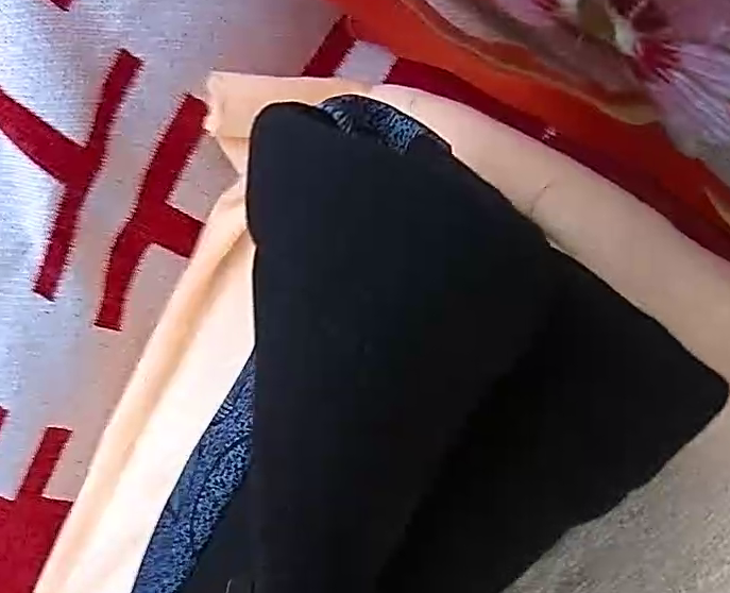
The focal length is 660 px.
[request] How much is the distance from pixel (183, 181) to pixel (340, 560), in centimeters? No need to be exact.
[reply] 22cm
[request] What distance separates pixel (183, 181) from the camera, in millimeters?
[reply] 269mm
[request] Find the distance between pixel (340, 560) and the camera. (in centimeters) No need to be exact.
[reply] 7cm
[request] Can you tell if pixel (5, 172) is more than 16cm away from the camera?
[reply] yes
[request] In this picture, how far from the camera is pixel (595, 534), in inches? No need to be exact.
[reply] 5in
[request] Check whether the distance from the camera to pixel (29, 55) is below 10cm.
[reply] no
